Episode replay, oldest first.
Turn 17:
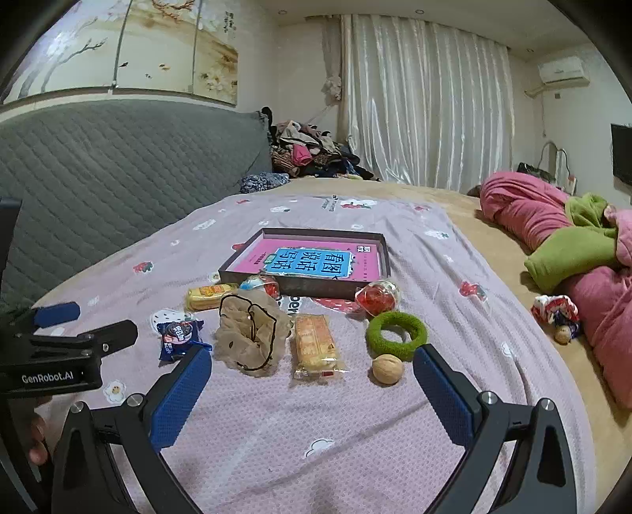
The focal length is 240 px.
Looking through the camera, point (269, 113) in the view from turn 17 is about 187.2 centimeters away.
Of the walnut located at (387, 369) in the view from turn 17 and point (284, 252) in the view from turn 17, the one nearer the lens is the walnut located at (387, 369) in the view from turn 17.
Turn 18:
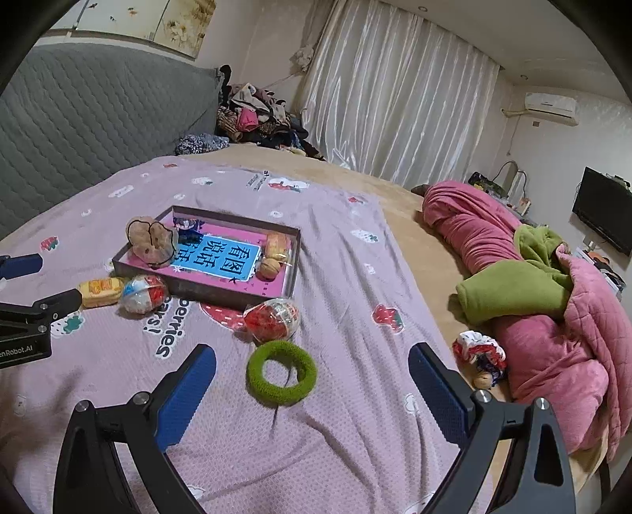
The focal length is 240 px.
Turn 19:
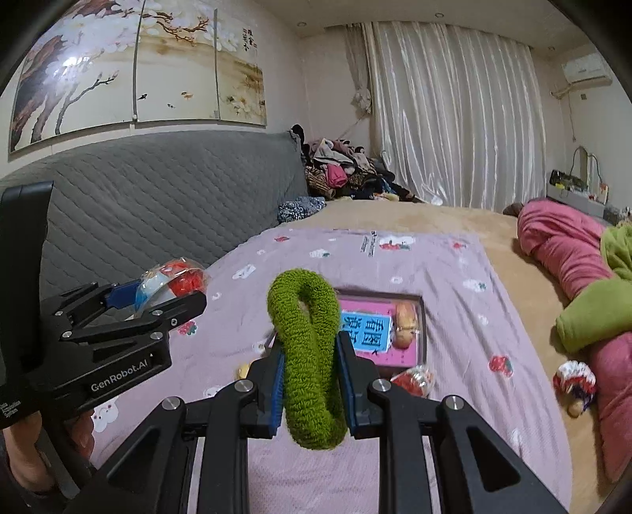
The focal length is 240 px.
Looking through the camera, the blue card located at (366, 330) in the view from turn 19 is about 50.4 centimeters away.
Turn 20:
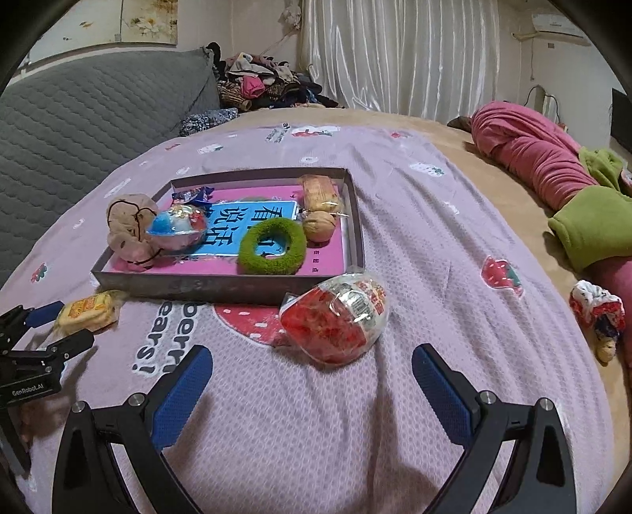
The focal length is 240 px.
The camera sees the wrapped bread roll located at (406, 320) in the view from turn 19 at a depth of 47.4 centimeters.
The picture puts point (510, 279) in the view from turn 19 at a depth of 58.6 centimeters.
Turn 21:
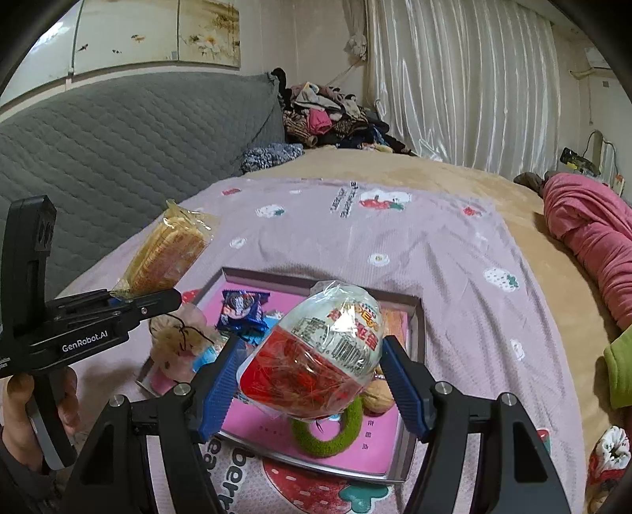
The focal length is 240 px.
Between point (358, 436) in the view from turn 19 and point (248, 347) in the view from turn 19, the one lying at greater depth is point (248, 347) in the view from turn 19.
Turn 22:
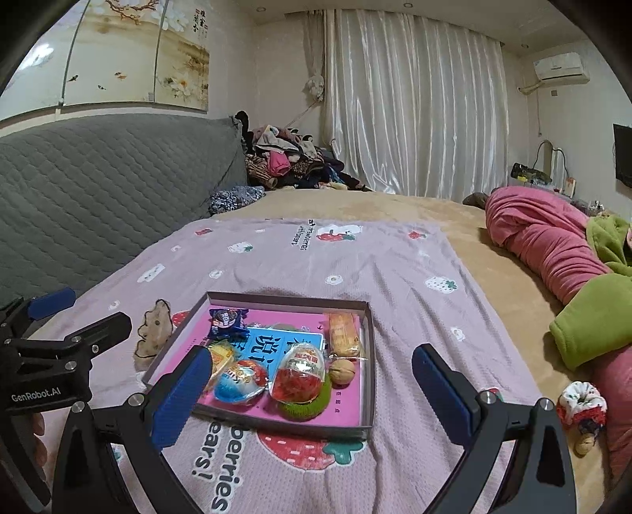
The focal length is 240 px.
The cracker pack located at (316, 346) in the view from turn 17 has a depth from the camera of 25.2 centimeters.
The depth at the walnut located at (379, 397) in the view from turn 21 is 20.0 centimeters.
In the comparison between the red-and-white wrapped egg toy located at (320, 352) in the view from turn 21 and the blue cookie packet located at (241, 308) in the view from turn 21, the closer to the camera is the red-and-white wrapped egg toy.
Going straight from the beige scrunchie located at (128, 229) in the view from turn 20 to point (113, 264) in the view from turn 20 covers 5.0 centimeters.
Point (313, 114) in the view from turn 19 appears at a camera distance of 241.8 centimeters.
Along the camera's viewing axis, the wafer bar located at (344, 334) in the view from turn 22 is 33.8 centimeters out.
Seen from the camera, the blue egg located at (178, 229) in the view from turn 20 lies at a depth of 22.2 centimeters.
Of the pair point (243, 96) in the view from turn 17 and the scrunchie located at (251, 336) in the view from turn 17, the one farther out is point (243, 96) in the view from turn 17.
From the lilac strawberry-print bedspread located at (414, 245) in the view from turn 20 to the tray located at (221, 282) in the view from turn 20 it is 19.7 centimeters.
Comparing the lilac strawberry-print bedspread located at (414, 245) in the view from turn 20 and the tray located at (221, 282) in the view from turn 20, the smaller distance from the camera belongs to the tray.
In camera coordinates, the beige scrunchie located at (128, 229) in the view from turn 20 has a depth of 23.3 centimeters.
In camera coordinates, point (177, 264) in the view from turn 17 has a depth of 49.0 centimeters.
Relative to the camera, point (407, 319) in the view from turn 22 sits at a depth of 39.3 centimeters.
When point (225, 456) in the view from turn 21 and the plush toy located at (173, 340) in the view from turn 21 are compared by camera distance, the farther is the plush toy located at (173, 340) in the view from turn 21.
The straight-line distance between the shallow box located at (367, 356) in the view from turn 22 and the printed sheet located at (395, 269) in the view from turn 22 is 27.2 centimeters.
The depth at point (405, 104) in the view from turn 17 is 200.6 centimeters.
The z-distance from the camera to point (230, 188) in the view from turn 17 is 125.9 centimeters.
